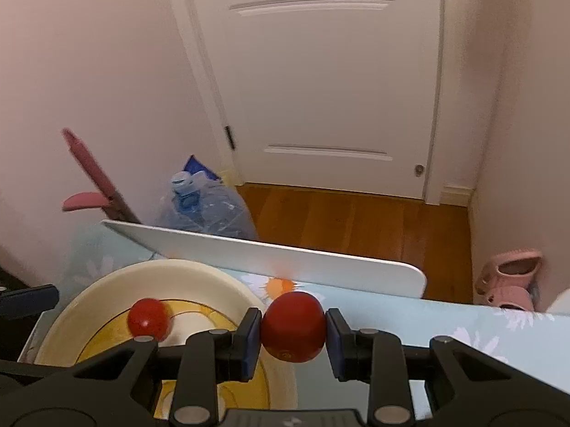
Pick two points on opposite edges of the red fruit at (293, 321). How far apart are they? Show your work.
Real size ≈ 2.9 cm
Edge pixels: (293, 291), (293, 362)
Apparent size = 362 - 291 = 71 px
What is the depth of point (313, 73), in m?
1.006
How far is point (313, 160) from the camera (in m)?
1.303
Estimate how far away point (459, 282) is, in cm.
105.0
